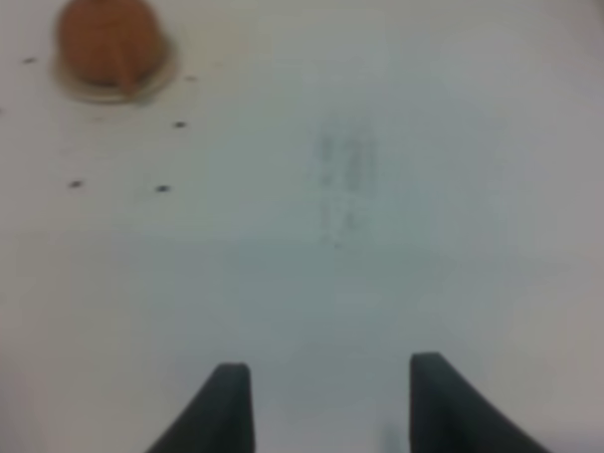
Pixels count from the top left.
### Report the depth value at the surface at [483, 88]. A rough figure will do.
55 centimeters

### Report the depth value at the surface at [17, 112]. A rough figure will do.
51 centimeters

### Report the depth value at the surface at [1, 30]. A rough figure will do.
57 centimeters

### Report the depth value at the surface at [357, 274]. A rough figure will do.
42 centimeters

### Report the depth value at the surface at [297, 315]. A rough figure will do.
40 centimeters

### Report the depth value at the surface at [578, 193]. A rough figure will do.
48 centimeters

